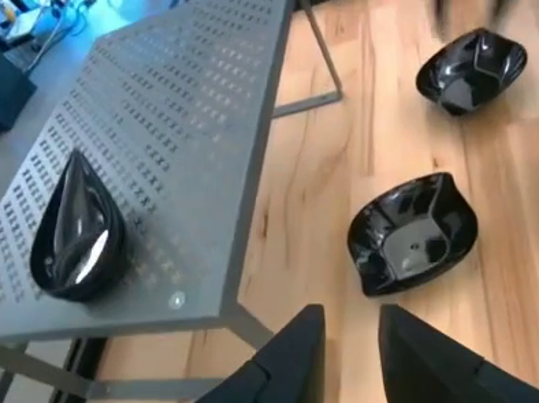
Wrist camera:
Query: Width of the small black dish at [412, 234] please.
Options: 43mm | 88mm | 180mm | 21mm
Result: 88mm
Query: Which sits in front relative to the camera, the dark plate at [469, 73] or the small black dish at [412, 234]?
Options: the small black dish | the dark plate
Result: the small black dish
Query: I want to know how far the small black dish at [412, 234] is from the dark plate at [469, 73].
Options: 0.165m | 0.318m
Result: 0.165m
